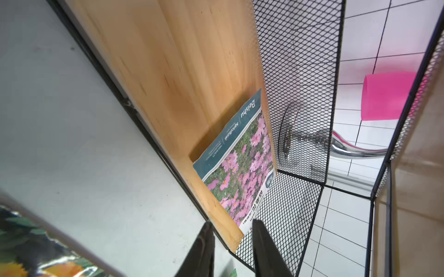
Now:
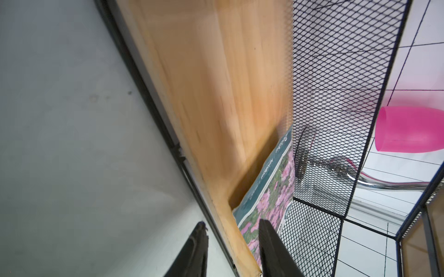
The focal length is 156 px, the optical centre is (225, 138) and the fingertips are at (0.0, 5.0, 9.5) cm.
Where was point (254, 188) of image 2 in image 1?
[217, 147]
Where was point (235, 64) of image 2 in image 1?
[181, 27]
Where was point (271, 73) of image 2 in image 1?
[228, 39]
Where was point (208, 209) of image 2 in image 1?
[170, 161]
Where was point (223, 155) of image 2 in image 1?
[177, 112]
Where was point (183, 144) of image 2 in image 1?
[130, 96]
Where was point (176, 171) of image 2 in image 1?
[129, 123]
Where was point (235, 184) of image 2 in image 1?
[195, 141]
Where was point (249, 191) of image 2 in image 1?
[210, 148]
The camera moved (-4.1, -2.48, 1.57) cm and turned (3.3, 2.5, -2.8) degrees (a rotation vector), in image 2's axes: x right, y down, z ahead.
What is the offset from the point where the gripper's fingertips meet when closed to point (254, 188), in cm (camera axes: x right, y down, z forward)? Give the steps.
In image 1: (217, 147)
Lens distortion: small
Corrected for the turn = (217, 147) rotated by (-3.3, -2.5, 2.8) degrees = (209, 156)
Parallax in x = 209 - 254 = -45 px
Pixels from centre = 209 - 225 = -16 px
Depth = (focal length · move right - pixels from centre · move ahead) / parallax = (156 · (-4.1) - (-16) · 1.57) / (-45) = (-639.6 - (-25.12)) / (-45) = -614.48 / (-45) = 13.7 cm
Right of the camera ≈ 2.5 cm
Down from the camera ≈ 4.2 cm
Offset = (right, down, depth) - fingertips = (2.5, 4.2, 13.7) - (0.0, 5.0, 9.5) = (2.5, -0.8, 4.2) cm
Between the fingers? no
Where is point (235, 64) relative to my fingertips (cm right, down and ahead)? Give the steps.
In image 1: (181, 27)
Lens distortion: small
Corrected for the turn = (181, 27) rotated by (-3.3, -2.5, 2.8) degrees = (181, 37)
Parallax in x = 181 - 235 = -54 px
Pixels from centre = 181 - 225 = -44 px
Depth = (focal length · move right - pixels from centre · move ahead) / parallax = (156 · (-4.1) - (-44) · 1.57) / (-54) = (-639.6 - (-69.08)) / (-54) = -570.52 / (-54) = 10.6 cm
Right of the camera ≈ 0.7 cm
Down from the camera ≈ -4.7 cm
Offset = (right, down, depth) - fingertips = (0.7, -4.7, 10.6) - (0.0, 5.0, 9.5) = (0.7, -9.7, 1.1) cm
Between the fingers? no
